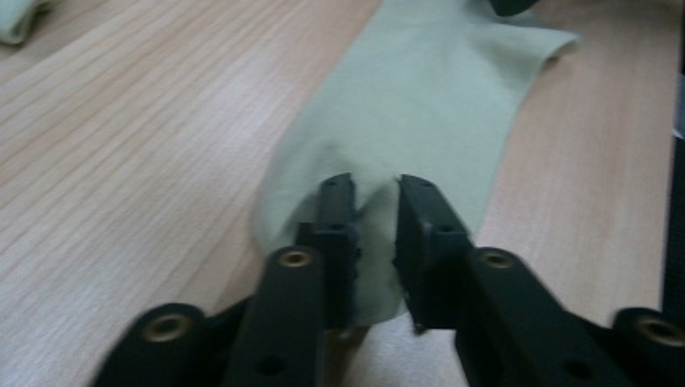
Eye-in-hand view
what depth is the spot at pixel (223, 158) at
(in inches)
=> Approx. 4.6 in.
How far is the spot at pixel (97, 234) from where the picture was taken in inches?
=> Approx. 3.9 in.
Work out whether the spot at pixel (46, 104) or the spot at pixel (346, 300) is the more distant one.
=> The spot at pixel (46, 104).
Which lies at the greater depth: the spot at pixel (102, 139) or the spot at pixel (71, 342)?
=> The spot at pixel (102, 139).
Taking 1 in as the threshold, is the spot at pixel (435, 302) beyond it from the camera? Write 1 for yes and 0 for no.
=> 1
